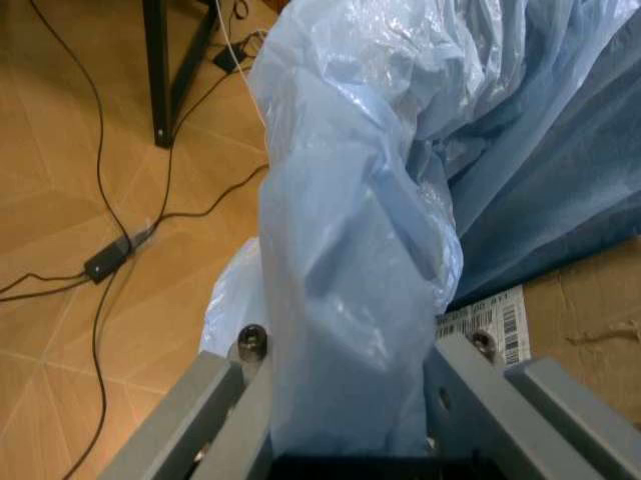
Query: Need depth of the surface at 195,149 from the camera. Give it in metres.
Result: That's 1.261 m.
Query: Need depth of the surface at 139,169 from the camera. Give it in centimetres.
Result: Around 114.4 cm.
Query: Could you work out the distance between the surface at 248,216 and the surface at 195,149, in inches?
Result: I get 12.2 in.
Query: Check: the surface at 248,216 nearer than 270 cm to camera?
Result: Yes
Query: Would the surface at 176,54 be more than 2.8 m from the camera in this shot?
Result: No
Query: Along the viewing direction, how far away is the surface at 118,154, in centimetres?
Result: The camera is 114.7 cm from the surface at 118,154.
